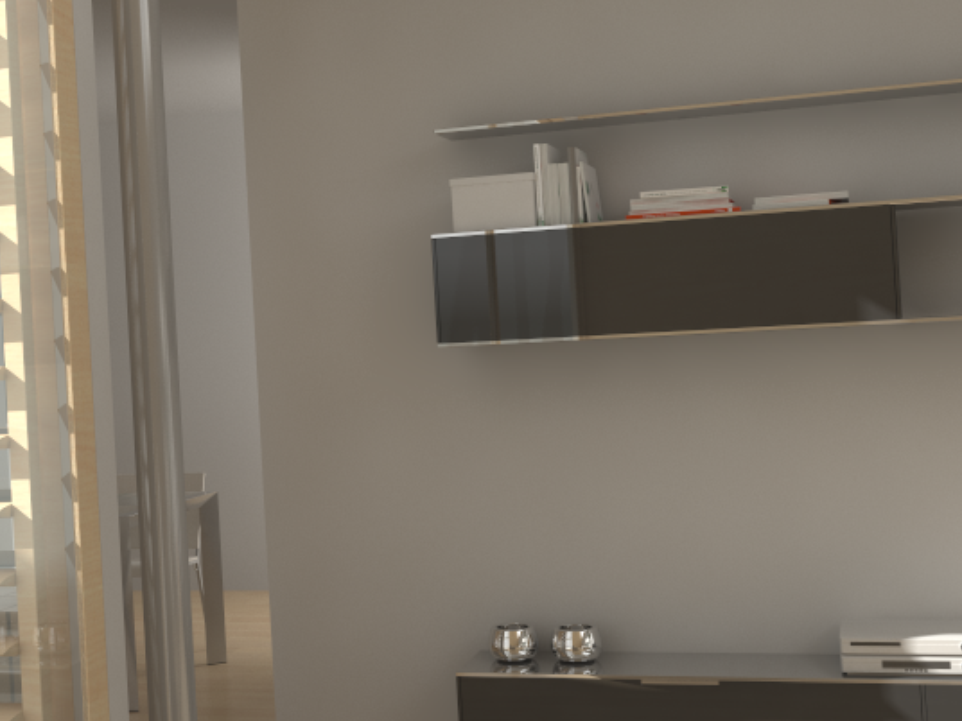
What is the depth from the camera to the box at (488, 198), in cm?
444.4
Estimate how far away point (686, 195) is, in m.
4.28
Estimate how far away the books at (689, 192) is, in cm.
429.4
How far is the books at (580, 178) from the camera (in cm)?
439.6
